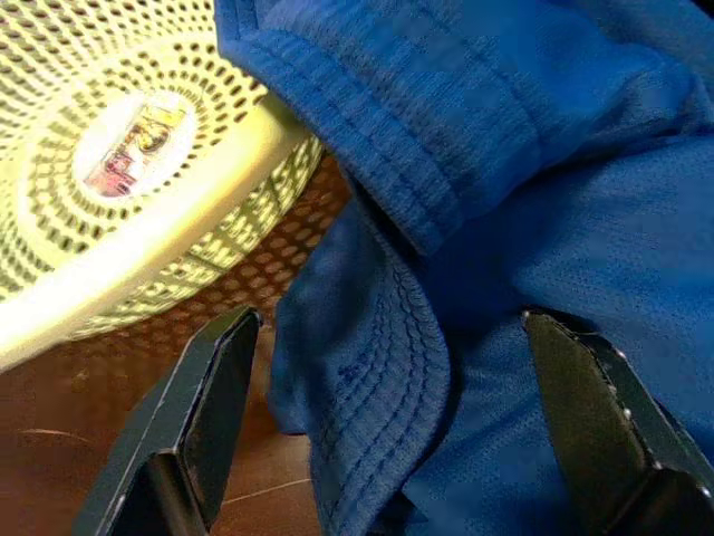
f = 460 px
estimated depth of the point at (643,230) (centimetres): 9.2
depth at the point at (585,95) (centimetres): 8.0
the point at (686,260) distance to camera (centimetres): 9.1
